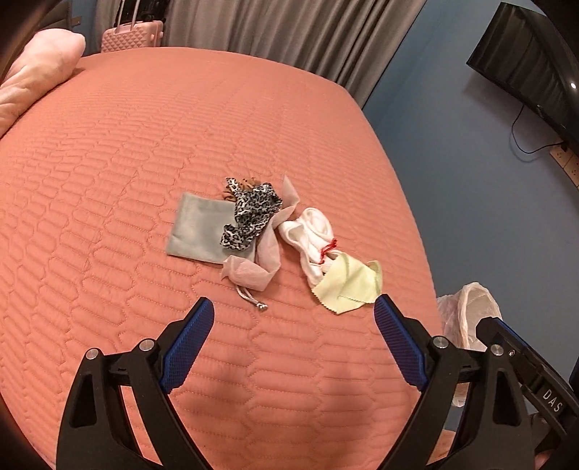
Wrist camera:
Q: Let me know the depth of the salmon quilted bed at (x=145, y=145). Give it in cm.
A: 27.5
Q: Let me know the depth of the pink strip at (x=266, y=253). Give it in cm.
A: 20.9
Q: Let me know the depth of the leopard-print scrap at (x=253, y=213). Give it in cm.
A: 21.7
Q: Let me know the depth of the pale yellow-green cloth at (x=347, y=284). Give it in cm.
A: 23.7
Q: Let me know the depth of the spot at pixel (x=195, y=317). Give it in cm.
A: 8.8
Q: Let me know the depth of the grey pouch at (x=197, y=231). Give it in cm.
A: 21.6
